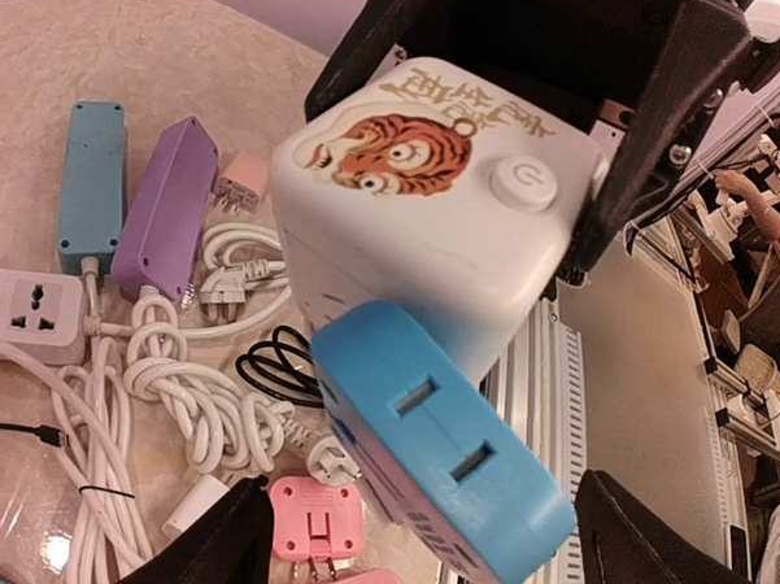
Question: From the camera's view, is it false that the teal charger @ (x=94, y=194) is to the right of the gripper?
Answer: Yes

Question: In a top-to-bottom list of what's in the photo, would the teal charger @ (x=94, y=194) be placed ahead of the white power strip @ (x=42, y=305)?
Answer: Yes

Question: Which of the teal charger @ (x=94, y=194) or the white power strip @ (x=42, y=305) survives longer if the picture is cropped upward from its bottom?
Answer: The teal charger

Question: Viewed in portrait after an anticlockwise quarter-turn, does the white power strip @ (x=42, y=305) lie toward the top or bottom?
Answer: Bottom

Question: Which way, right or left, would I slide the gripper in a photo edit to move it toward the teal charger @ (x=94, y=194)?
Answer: Left

